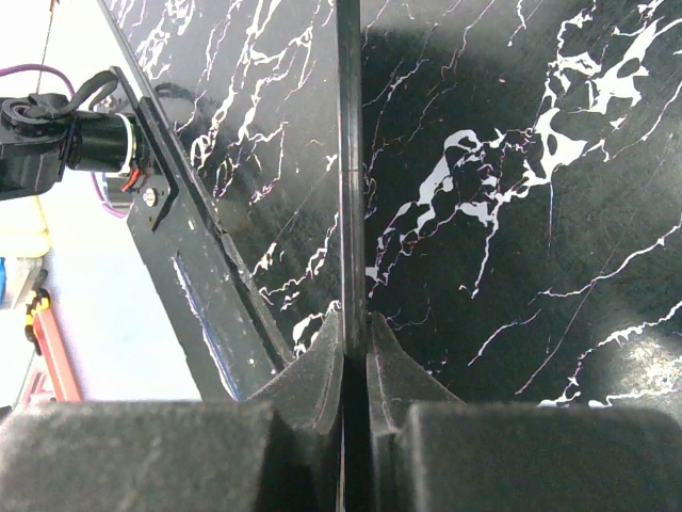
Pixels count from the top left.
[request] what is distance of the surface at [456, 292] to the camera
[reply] It's 259 mm away.
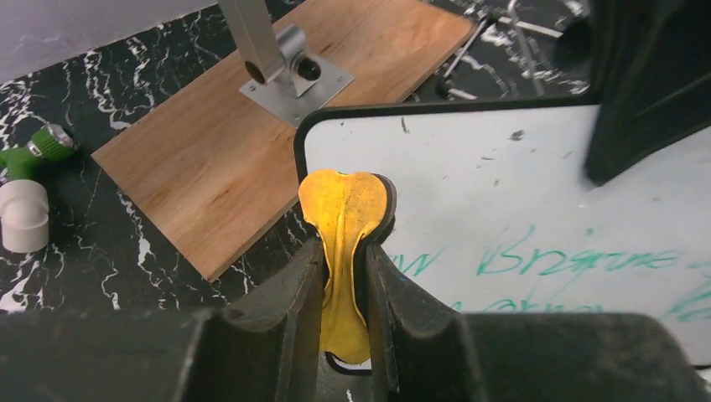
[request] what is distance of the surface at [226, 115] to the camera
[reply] It's 417 mm away.
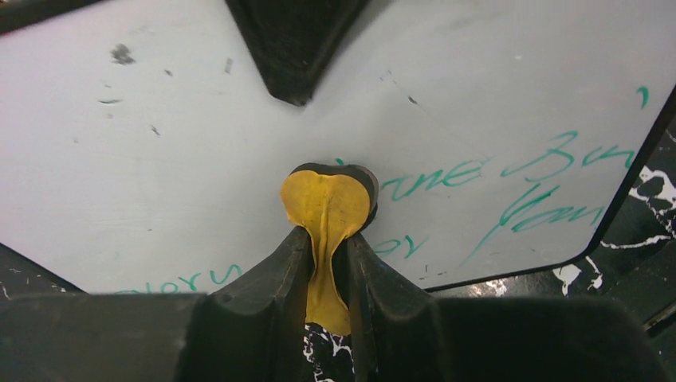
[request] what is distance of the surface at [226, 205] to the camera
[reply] It's 159 mm away.
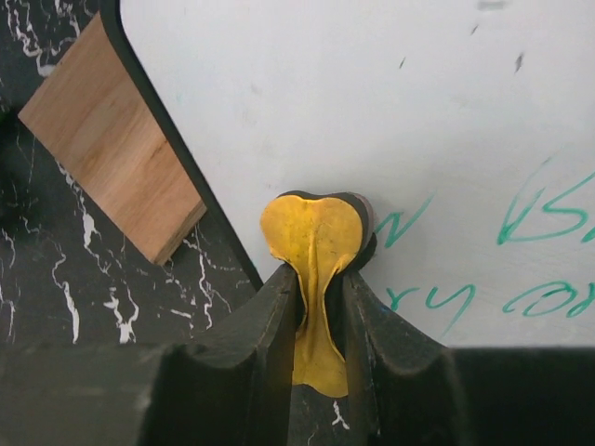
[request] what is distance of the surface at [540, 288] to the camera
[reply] It's 149 mm away.
